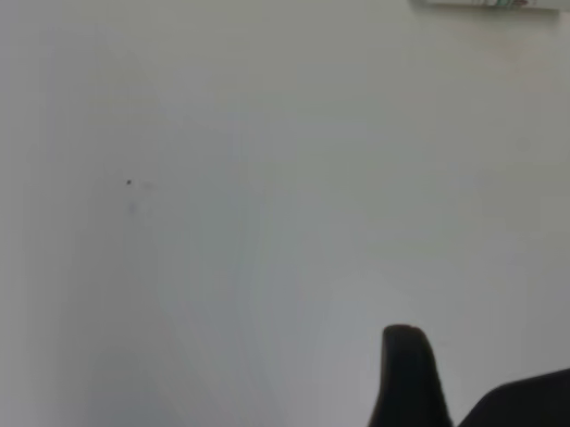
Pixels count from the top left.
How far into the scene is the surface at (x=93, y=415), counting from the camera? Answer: 45.8 cm
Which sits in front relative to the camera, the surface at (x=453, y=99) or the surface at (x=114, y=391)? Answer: The surface at (x=114, y=391)
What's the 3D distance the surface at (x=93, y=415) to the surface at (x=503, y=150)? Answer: 36.5 cm
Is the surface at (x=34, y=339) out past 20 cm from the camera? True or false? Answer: True
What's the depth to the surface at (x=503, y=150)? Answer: 53.0 cm
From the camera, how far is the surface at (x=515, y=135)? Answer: 53.5 cm
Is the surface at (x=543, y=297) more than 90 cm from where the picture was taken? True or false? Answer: False
